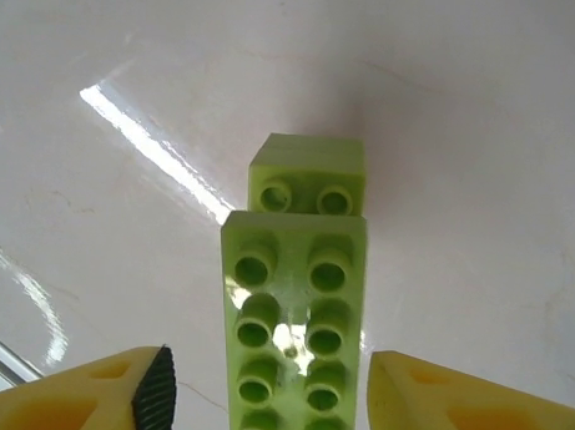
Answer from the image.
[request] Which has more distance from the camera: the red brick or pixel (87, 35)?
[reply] no red brick visible
[request] Estimate the depth separation of pixel (30, 160) relative to pixel (533, 127). (in meters) Leave out the unit.
[reply] 0.035
[request] Range to the eight-stud brick, in meters? Leave out the unit.
[reply] 0.114
